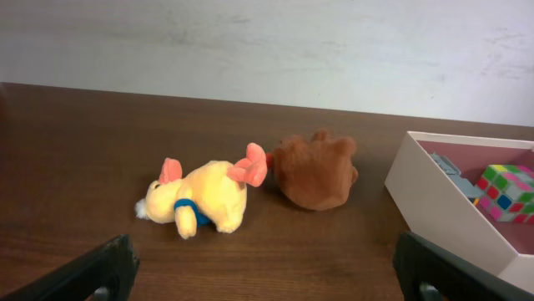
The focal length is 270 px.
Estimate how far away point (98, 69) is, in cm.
58.9
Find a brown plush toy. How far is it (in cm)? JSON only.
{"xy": [315, 172], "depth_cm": 32.5}
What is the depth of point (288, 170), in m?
0.34
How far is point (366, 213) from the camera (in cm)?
35.8
